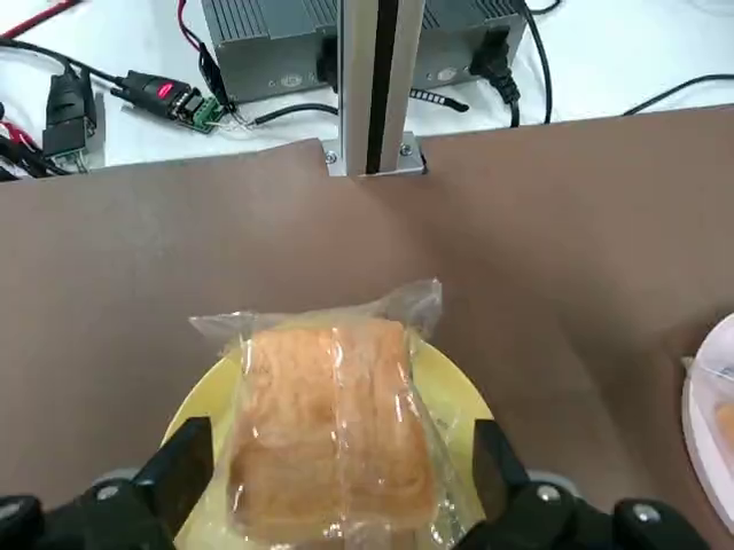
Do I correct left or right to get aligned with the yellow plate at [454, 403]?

Right

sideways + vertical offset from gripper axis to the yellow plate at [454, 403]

Right by 5.6cm, down by 3.2cm

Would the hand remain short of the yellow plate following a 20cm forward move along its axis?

No

